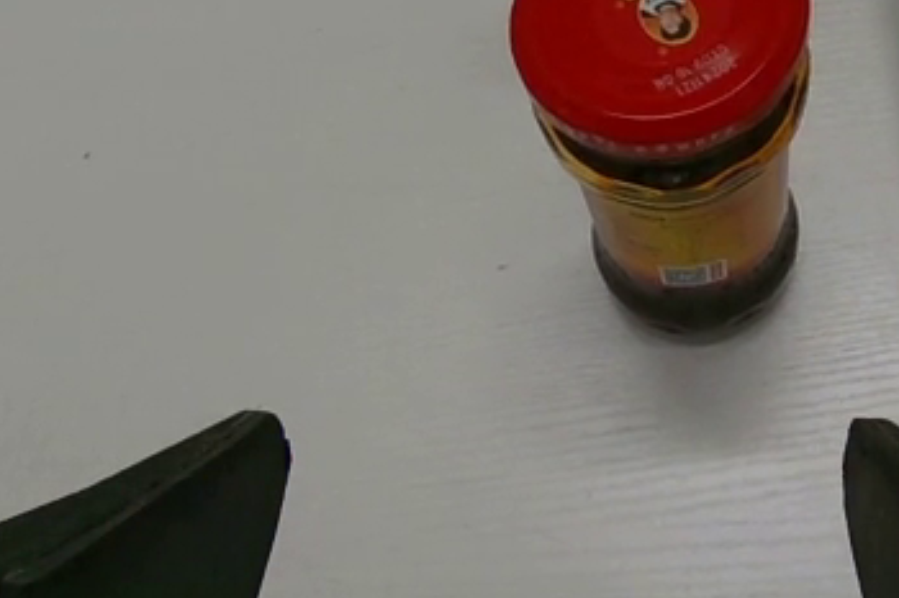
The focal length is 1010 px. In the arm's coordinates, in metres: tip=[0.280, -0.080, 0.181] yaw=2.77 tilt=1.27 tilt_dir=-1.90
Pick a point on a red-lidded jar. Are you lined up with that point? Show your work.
Red-lidded jar: pixel (661, 8)
Spot straight below the gripper: (650, 586)
Gap right in the image ≈ 0.014 m
Gap up in the image ≈ 0.103 m
Image right, in the arm's axes = (cos(yaw), sin(yaw)) = (cos(2.77), sin(2.77)) = (-0.932, 0.363)
Image up, in the arm's axes = (-sin(yaw), cos(yaw)) = (-0.363, -0.932)
Move = gap right × image right + gap up × image up = 0.014 × (-0.932, 0.363) + 0.103 × (-0.363, -0.932) = (-0.050, -0.091) m
Target = tip + move = (0.280, -0.080) + (-0.050, -0.091) = (0.230, -0.171) m
Length of the move = √((-0.050)² + (-0.091)²) = 0.104 m
Lined up (within 0.02 m)? 0.104 ≥ 0.02, so no
